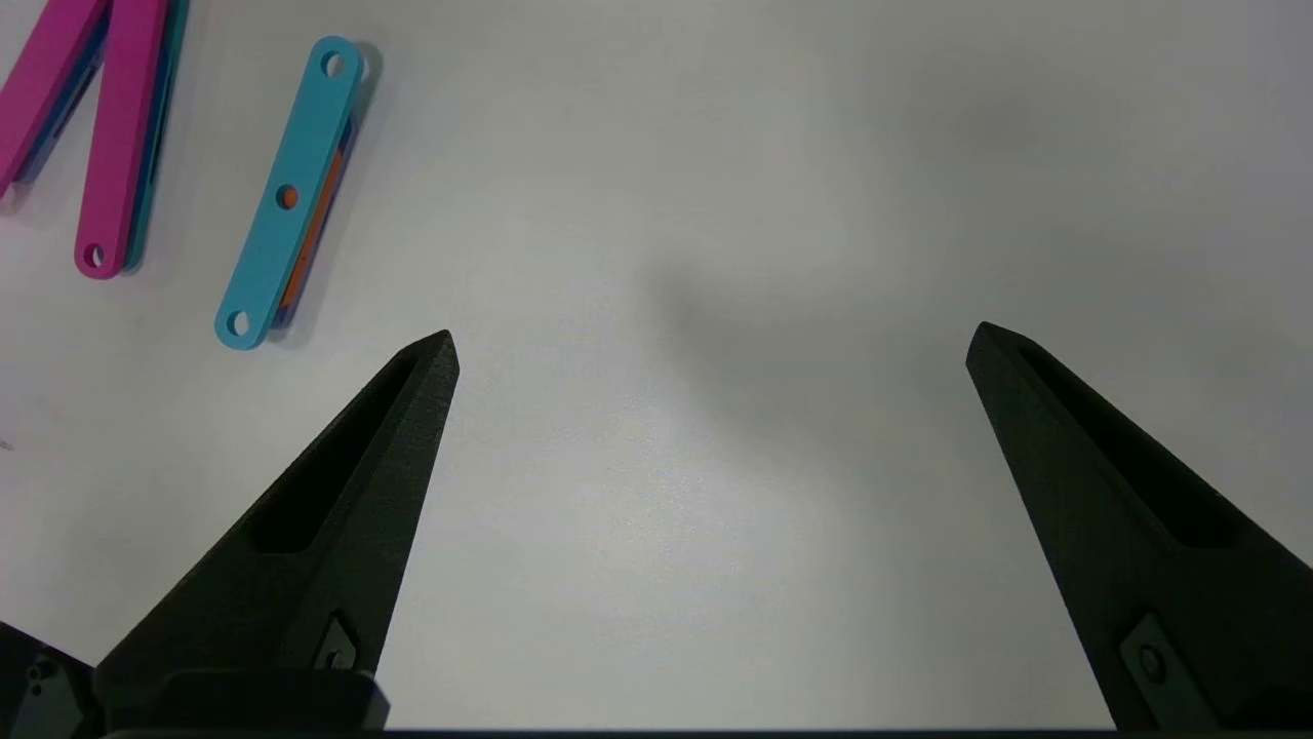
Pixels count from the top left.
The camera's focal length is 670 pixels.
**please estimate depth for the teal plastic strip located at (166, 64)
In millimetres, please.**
258 mm

